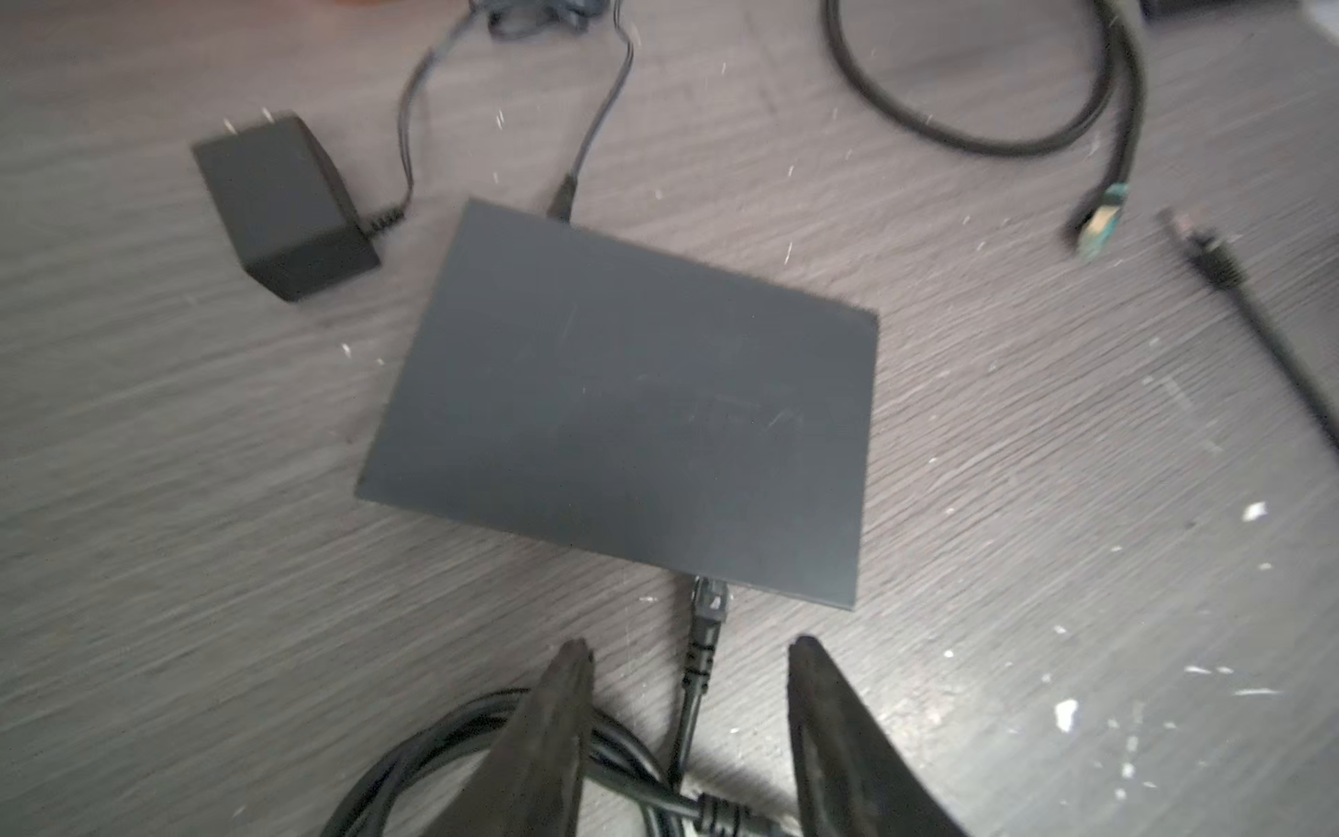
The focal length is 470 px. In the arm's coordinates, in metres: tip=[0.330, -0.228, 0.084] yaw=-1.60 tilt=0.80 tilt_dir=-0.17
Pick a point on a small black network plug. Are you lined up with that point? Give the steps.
Small black network plug: at (708, 598)
Spot straight below the gripper: (650, 628)
Error right in the picture ~ 0.017 m
Error up in the picture ~ 0.009 m
Picture right, in the arm's axes = (cos(yaw), sin(yaw)) = (cos(-1.60), sin(-1.60)) = (-0.029, -1.000)
Picture up, in the arm's axes = (-sin(yaw), cos(yaw)) = (1.000, -0.029)
Move = error right * picture right + error up * picture up = 0.017 * (-0.029, -1.000) + 0.009 * (1.000, -0.029) = (0.009, -0.017) m
New position = tip + move = (0.330, -0.228) + (0.009, -0.017) = (0.339, -0.245) m
Length of the move = sqrt(0.009**2 + (-0.017)**2) = 0.019 m
Lined up (within 0.02 m)? 0.019 < 0.02, so yes
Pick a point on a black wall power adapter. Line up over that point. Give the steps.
Black wall power adapter: at (283, 203)
Spot straight below the gripper: (650, 628)
Error right in the picture ~ -0.129 m
Error up in the picture ~ 0.127 m
Picture right, in the arm's axes = (cos(yaw), sin(yaw)) = (cos(-1.60), sin(-1.60)) = (-0.029, -1.000)
Picture up, in the arm's axes = (-sin(yaw), cos(yaw)) = (1.000, -0.029)
Move = error right * picture right + error up * picture up = -0.129 * (-0.029, -1.000) + 0.127 * (1.000, -0.029) = (0.131, 0.125) m
New position = tip + move = (0.330, -0.228) + (0.131, 0.125) = (0.461, -0.103) m
Length of the move = sqrt(0.131**2 + 0.125**2) = 0.181 m
Lined up already (within 0.02 m)? 0.181 >= 0.02, so no
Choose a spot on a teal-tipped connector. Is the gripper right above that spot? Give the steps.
Teal-tipped connector: at (1097, 225)
Spot straight below the gripper: (650, 628)
Error right in the picture ~ 0.216 m
Error up in the picture ~ 0.166 m
Picture right, in the arm's axes = (cos(yaw), sin(yaw)) = (cos(-1.60), sin(-1.60)) = (-0.029, -1.000)
Picture up, in the arm's axes = (-sin(yaw), cos(yaw)) = (1.000, -0.029)
Move = error right * picture right + error up * picture up = 0.216 * (-0.029, -1.000) + 0.166 * (1.000, -0.029) = (0.160, -0.221) m
New position = tip + move = (0.330, -0.228) + (0.160, -0.221) = (0.490, -0.449) m
Length of the move = sqrt(0.160**2 + (-0.221)**2) = 0.273 m
Lined up (within 0.02 m)? 0.273 >= 0.02, so no
